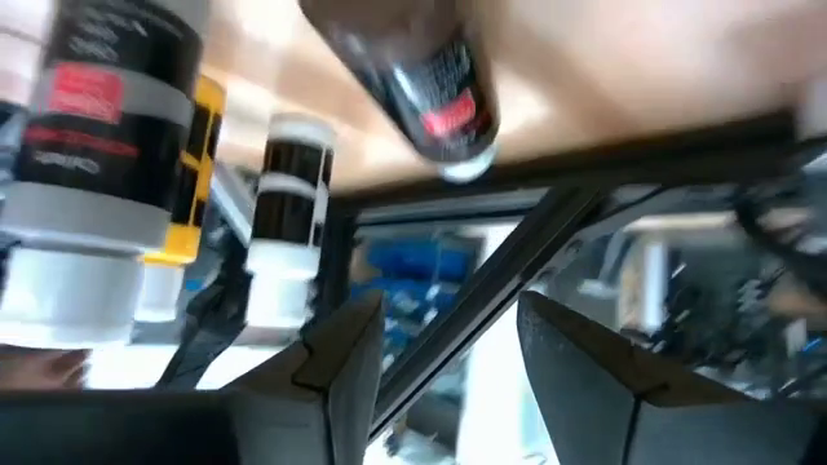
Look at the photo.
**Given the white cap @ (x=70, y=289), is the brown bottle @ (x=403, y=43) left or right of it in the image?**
right

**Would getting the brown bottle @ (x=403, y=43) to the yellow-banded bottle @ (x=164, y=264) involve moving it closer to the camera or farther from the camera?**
farther

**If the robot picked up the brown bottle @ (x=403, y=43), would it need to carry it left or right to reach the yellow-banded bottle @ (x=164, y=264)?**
left

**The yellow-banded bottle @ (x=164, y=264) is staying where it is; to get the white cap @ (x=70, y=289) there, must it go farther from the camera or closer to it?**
farther

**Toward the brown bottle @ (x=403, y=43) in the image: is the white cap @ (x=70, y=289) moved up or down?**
up

